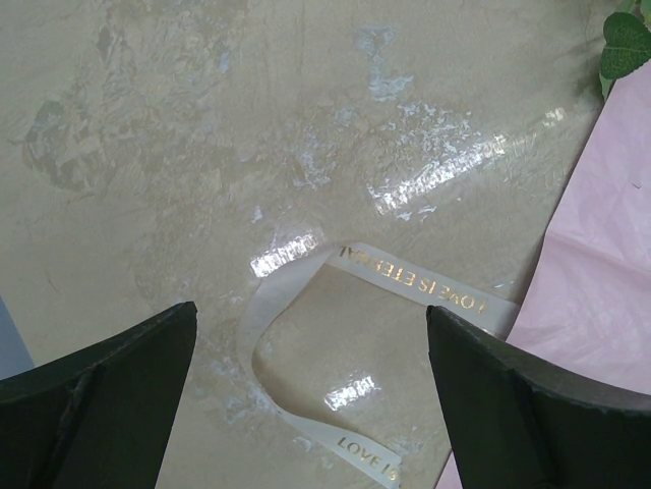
Please tell me the depth of the spot at pixel (403, 445) as seen from the camera. I need it in centimeters. -> 29.1 cm
Looking at this photo, what's the depth of the spot at pixel (535, 434) in centimeters? -> 7.2 cm
What's the depth to the spot at pixel (276, 286) in centimeters? -> 27.5 cm
How far is the spot at pixel (206, 103) located from the spot at pixel (276, 286) in centimeters? -> 15.0 cm
